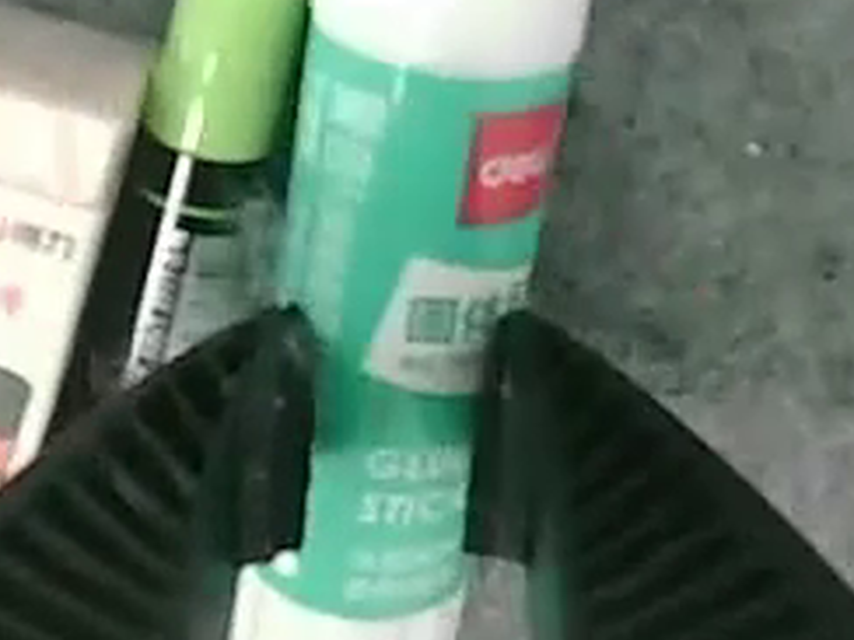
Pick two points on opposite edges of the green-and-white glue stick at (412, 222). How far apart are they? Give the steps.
True span ≈ 1.9 cm
Endpoints: (288, 202), (537, 244)
Span in pixels = √((537 - 288)² + (244 - 202)²) = 253 px
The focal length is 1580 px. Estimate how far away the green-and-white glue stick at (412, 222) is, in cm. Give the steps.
Distance from the camera = focal length × true span / span in pixels = 1580 × 1.9 / 253 = 11.9 cm
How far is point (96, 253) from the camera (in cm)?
12.0
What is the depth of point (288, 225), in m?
0.125
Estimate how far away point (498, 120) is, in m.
0.116
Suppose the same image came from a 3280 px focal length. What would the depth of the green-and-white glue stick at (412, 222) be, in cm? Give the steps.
Distance from the camera = focal length × true span / span in pixels = 3280 × 1.9 / 253 = 24.6 cm
